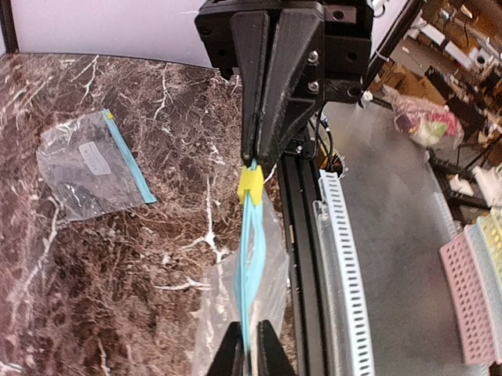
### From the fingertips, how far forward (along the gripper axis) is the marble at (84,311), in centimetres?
11.2

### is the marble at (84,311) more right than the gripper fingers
No.

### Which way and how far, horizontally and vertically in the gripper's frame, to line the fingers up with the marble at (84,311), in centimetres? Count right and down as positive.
[-19.2, 14.8]

